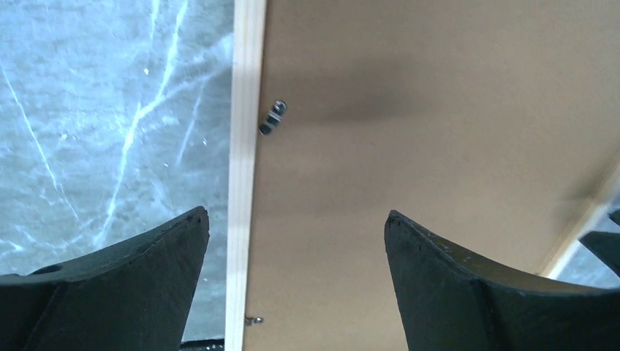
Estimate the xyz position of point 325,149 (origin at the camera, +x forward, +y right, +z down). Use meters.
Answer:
(0.217, 0.011, -0.019)

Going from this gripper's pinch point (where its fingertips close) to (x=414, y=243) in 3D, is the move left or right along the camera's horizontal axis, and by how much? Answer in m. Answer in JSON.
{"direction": "right", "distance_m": 0.042}

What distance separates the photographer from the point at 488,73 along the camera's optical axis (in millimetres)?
213

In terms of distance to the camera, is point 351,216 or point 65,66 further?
point 351,216

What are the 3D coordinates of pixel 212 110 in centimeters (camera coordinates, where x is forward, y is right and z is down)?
(18.9, -5.8, -4.0)

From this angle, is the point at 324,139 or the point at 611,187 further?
the point at 611,187

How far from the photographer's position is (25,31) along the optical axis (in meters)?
0.151

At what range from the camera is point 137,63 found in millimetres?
168

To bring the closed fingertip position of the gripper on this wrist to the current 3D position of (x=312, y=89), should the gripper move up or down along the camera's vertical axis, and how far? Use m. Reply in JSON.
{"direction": "up", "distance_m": 0.072}

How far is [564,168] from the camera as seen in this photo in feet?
0.892

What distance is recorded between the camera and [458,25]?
19.2 centimetres

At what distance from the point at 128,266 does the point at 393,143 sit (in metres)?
0.186

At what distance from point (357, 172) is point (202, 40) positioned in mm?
133

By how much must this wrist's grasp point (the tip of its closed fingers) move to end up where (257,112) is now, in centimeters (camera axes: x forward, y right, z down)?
(4.4, -2.5, -5.7)

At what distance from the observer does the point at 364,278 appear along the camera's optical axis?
0.956 ft

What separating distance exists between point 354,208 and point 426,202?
0.062 metres

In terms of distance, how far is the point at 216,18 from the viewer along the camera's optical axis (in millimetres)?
165

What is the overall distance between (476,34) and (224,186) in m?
0.191

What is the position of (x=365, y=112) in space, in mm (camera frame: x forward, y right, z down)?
(210, 38, -43)

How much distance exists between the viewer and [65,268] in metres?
0.078

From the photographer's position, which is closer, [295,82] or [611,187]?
[295,82]

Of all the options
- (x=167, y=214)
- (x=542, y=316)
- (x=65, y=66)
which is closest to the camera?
(x=542, y=316)

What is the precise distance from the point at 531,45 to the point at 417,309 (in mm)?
203

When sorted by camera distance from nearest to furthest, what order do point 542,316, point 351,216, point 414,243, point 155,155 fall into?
1. point 542,316
2. point 414,243
3. point 155,155
4. point 351,216

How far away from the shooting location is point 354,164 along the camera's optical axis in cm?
22.8

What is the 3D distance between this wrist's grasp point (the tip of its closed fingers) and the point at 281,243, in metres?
0.109

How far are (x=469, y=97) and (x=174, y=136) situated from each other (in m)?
0.198
